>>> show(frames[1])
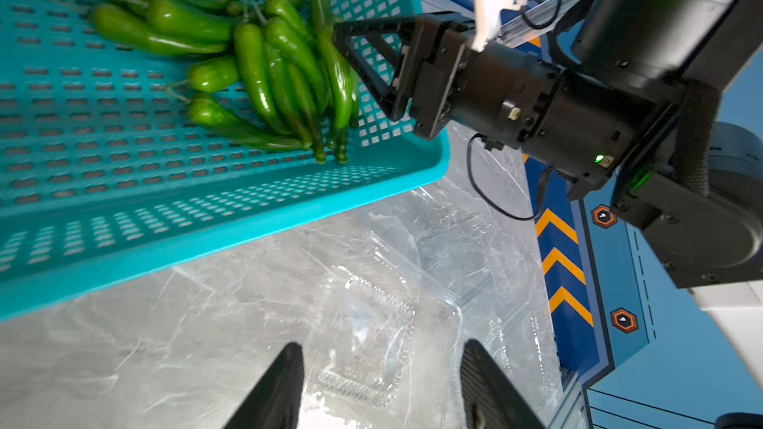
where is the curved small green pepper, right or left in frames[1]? left
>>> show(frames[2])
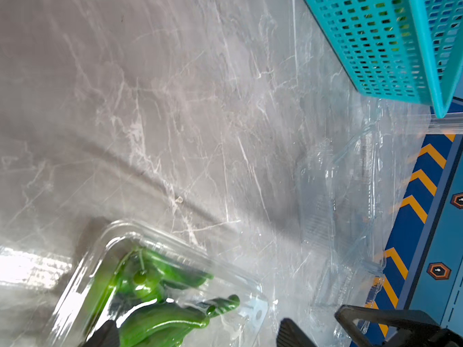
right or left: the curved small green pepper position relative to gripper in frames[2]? left
